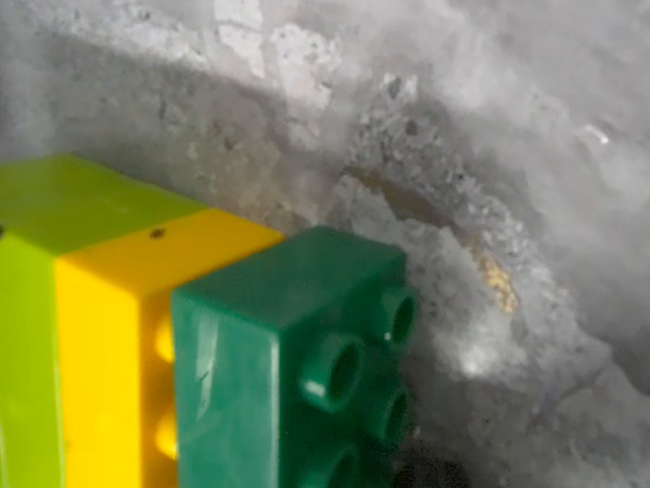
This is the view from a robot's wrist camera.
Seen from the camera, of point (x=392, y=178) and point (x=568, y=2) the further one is point (x=392, y=178).
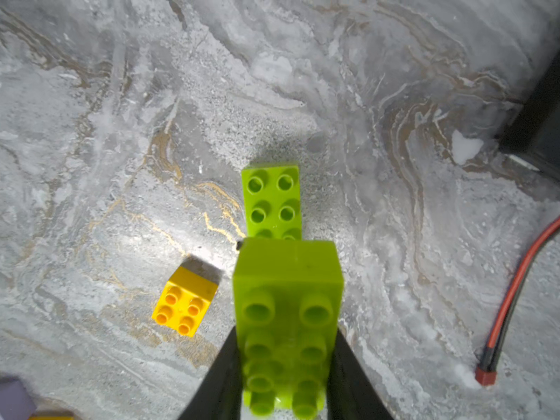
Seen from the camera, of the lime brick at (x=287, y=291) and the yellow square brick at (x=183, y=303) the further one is the yellow square brick.
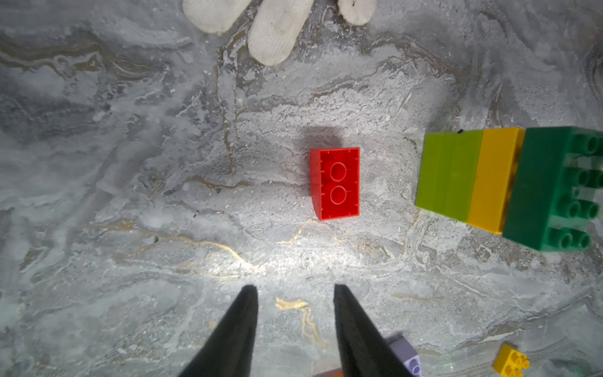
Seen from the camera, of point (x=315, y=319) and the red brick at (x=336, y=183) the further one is point (x=315, y=319).
